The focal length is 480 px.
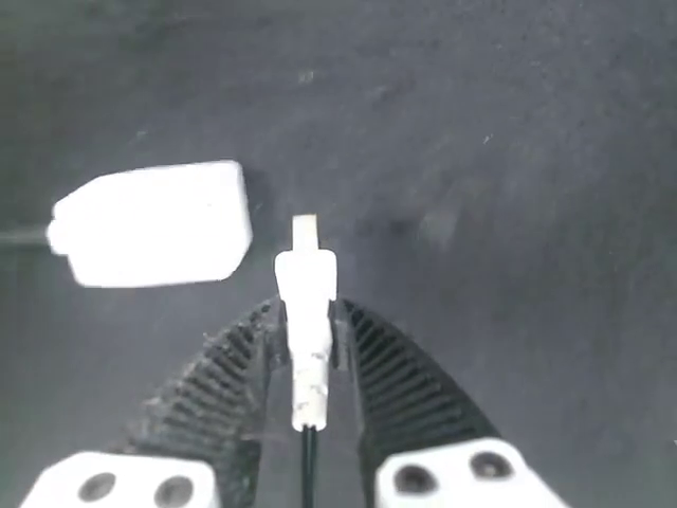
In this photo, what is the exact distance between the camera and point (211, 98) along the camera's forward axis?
0.141m

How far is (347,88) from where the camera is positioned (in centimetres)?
14.0

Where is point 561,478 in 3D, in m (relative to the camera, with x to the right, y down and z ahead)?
(0.095, 0.097, 0.201)

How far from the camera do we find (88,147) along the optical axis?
0.147m

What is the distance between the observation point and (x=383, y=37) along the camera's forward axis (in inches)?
5.29

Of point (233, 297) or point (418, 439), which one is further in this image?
point (233, 297)

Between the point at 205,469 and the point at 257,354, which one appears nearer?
the point at 205,469

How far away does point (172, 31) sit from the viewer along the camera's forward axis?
13.4 cm

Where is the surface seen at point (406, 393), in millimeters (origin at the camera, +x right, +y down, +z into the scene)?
(15, 29, 95)

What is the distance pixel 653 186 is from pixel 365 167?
0.091 m

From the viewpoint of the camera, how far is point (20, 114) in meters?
0.143

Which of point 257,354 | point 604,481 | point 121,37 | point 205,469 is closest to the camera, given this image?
point 205,469

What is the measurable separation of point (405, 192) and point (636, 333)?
100mm

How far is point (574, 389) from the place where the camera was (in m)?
0.183

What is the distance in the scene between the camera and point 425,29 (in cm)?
13.3

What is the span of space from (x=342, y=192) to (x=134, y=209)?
6.2cm

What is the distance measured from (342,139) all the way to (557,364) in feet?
0.379

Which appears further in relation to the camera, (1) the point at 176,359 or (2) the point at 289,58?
(1) the point at 176,359

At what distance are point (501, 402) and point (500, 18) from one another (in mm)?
135

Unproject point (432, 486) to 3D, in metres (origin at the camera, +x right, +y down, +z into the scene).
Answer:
(0.015, 0.037, 0.075)

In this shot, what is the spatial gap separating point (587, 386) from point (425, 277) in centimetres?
7.9

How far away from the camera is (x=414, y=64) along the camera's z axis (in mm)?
137

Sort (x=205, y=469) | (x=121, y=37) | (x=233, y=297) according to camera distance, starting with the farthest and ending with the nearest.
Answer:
(x=233, y=297) > (x=121, y=37) > (x=205, y=469)
